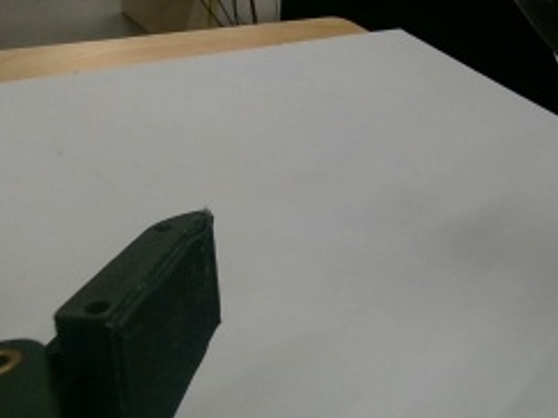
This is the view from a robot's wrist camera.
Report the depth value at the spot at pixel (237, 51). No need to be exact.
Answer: About 49 centimetres.
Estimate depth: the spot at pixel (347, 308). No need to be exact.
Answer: Looks like 26 centimetres.
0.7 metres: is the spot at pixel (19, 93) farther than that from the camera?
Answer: no
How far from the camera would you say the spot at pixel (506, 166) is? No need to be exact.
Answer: The camera is 40 centimetres from the spot at pixel (506, 166).
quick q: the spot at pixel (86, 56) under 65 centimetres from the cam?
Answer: yes
